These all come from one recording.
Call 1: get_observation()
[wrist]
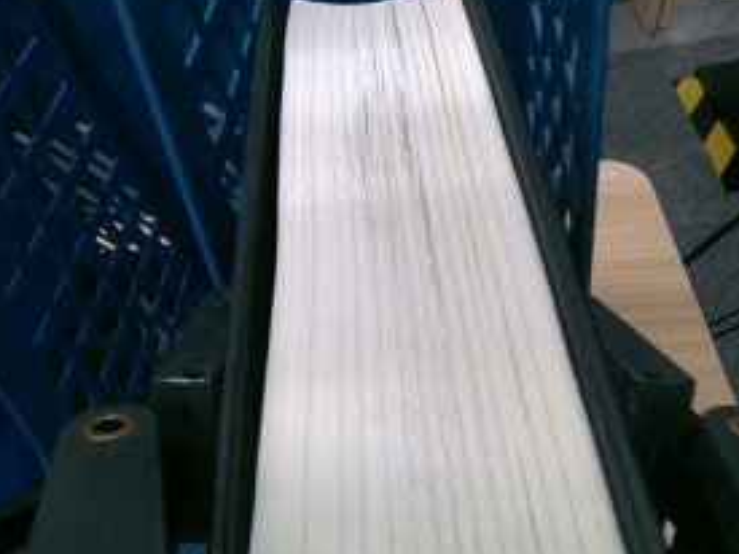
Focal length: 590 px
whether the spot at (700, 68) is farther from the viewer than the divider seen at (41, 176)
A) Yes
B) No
A
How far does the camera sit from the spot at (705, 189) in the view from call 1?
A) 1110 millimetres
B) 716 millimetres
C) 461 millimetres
A
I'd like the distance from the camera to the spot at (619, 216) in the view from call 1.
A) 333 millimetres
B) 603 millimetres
A
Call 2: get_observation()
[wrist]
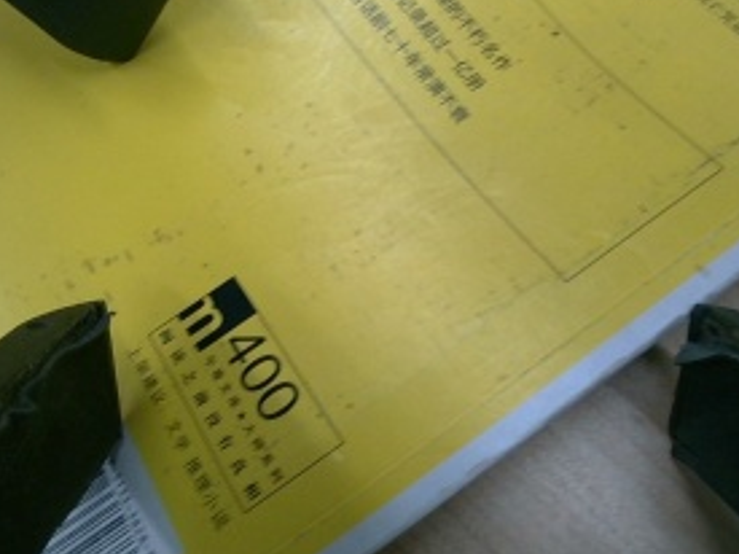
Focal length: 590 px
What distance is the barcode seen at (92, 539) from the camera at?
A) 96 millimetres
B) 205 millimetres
A
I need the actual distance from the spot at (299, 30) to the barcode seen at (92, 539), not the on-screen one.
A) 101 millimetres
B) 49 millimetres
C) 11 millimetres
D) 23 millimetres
A
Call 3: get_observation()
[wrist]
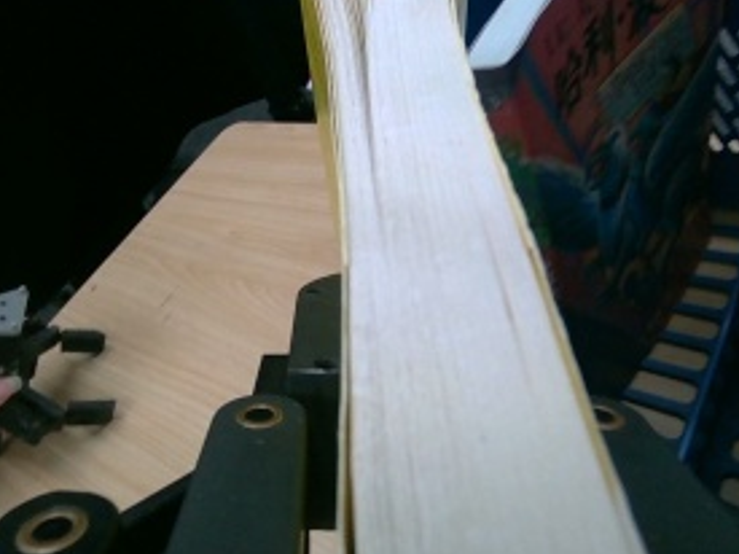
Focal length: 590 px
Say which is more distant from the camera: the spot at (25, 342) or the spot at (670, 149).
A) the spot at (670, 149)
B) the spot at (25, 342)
B
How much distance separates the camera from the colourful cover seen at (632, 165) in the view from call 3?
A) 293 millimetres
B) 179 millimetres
A
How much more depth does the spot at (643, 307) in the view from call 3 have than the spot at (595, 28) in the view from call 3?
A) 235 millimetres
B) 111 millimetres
B
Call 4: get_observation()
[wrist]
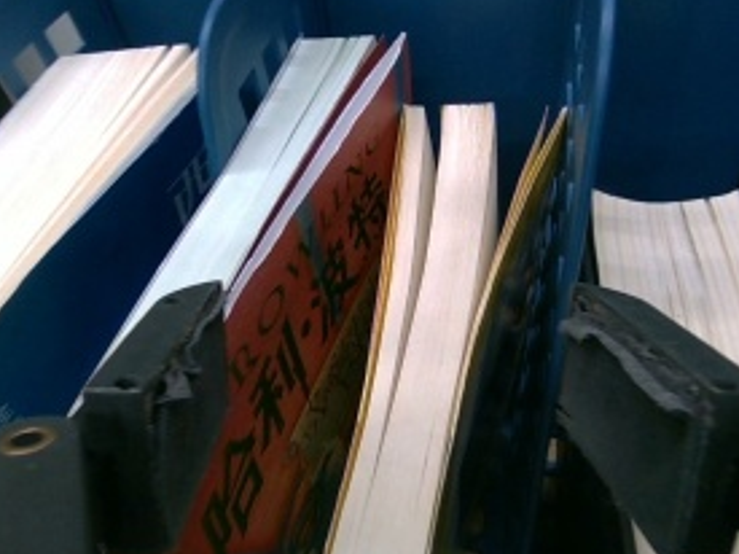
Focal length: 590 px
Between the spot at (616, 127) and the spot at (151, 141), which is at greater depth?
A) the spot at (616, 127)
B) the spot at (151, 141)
A
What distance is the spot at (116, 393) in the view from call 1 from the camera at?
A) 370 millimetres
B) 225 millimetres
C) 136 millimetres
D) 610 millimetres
B
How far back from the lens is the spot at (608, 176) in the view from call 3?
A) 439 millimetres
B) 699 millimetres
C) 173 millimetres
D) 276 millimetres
D
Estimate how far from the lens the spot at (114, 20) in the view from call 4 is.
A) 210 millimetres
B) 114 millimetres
A
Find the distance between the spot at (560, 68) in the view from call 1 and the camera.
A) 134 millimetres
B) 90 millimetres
A
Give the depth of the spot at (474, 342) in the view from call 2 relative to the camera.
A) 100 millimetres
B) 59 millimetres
A
